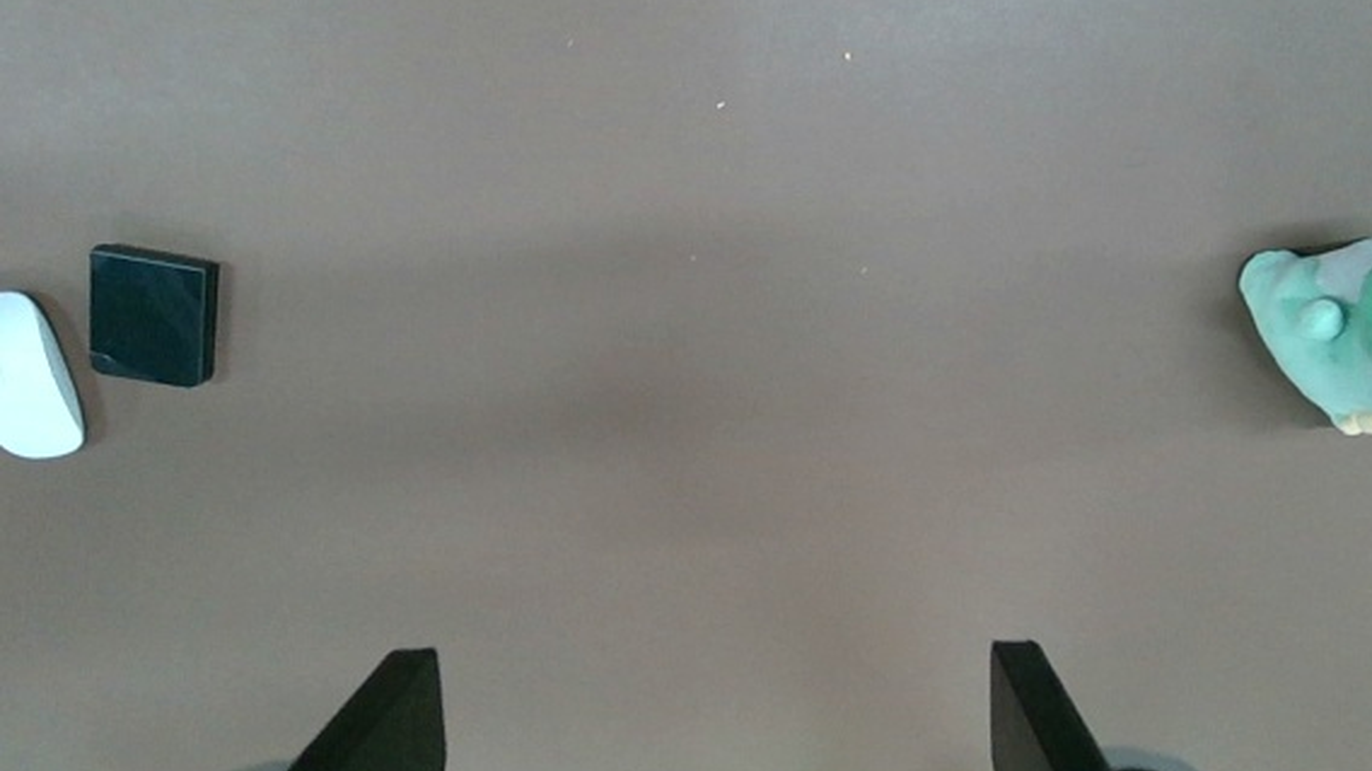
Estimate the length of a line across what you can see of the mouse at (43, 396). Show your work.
Physical span ≈ 9.9 cm
Opposite edges: (43, 312), (43, 458)
Span in the image = 458 − 312 = 146 px
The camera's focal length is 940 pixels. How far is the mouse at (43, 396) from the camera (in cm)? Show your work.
Distance from the camera = focal length × physical span ÷ span in the image = 940 × 9.9 ÷ 146 = 63.7 cm
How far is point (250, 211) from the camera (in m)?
0.594
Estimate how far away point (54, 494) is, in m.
0.640
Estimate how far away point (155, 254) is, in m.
0.593
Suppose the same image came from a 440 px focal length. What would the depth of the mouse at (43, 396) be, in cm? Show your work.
Distance from the camera = focal length × physical span ÷ span in the image = 440 × 9.9 ÷ 146 = 29.8 cm
